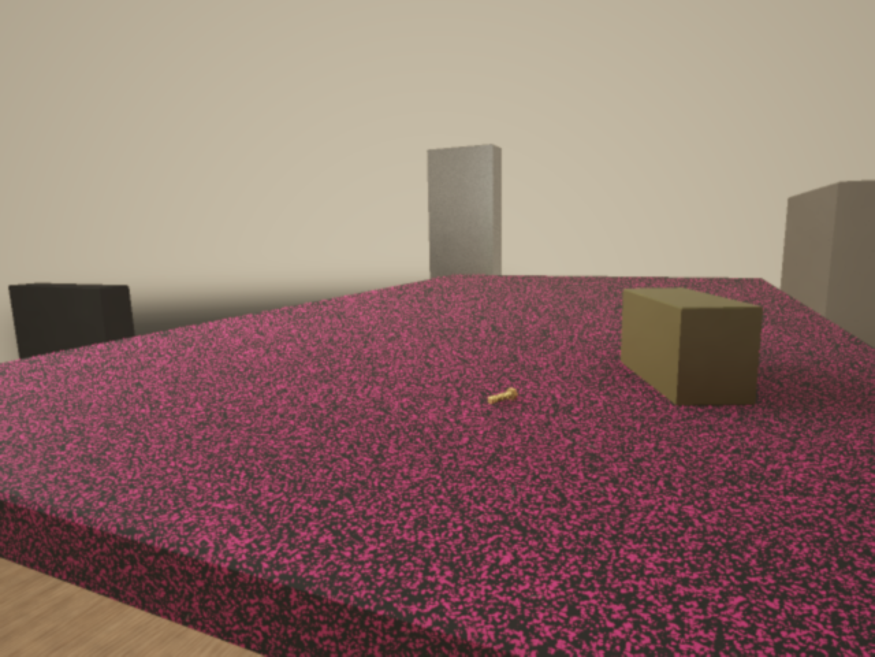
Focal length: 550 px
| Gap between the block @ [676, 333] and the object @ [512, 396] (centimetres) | 8.4 centimeters |
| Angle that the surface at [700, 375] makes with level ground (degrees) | 90 degrees |
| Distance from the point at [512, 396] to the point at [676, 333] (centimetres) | 9.6 centimeters |
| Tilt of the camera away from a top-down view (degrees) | 80 degrees |
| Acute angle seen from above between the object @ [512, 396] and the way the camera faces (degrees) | 50 degrees |
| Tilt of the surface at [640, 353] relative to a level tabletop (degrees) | 90 degrees |
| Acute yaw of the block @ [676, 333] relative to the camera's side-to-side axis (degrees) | 88 degrees |
